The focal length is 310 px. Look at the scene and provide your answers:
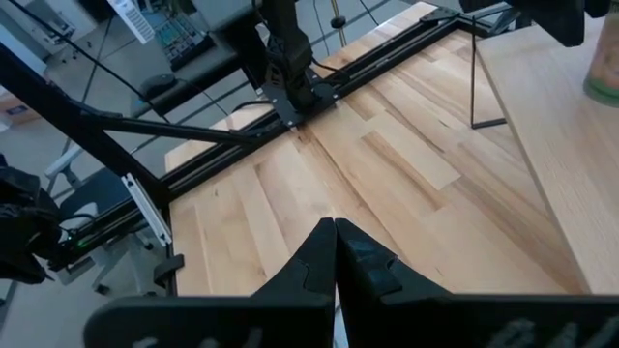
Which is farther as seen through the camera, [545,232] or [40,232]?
[40,232]

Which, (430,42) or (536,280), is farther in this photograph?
(430,42)

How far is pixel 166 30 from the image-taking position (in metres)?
1.10

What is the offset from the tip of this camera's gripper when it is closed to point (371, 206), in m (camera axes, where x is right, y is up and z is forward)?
(0.085, -0.026, 0.364)

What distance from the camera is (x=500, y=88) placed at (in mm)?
329

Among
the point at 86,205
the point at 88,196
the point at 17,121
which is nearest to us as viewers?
the point at 86,205

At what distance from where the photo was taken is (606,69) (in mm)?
262

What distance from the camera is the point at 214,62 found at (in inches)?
35.84

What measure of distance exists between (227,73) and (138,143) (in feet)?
6.99

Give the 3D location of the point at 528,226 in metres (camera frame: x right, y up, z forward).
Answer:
(0.264, -0.060, 0.372)

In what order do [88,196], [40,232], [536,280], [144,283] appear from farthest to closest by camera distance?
[144,283], [88,196], [40,232], [536,280]

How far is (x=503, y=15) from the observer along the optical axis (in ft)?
1.92

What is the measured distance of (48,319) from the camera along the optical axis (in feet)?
5.96

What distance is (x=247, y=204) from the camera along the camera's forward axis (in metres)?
0.58

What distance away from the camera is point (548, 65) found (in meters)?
0.33

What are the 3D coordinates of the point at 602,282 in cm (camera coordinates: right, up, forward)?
(18.6, -6.7, 19.7)

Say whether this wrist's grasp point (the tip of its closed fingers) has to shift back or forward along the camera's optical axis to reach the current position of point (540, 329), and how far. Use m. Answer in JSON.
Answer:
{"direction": "back", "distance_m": 0.074}

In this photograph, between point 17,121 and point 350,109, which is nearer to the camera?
point 350,109

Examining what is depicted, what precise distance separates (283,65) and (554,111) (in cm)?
40.9

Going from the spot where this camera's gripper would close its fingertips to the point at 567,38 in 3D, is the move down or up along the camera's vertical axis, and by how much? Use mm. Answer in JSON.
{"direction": "up", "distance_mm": 130}

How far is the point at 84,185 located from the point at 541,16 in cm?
206.0

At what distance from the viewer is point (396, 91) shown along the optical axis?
618mm

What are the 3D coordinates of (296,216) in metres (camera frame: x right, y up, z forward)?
(-0.019, -0.064, 0.517)

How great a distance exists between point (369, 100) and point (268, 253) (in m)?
0.36

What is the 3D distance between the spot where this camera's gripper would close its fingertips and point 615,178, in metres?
0.25

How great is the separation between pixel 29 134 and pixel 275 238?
5.06 m

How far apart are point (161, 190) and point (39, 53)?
5528 millimetres
